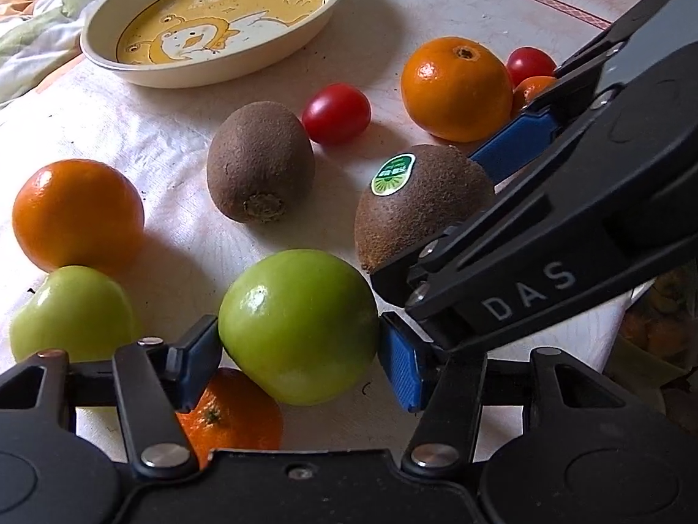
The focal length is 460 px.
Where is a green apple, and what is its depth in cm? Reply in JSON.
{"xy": [299, 319], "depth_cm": 12.4}
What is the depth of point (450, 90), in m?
0.200
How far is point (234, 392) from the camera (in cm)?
13.9
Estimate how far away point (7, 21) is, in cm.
71.3
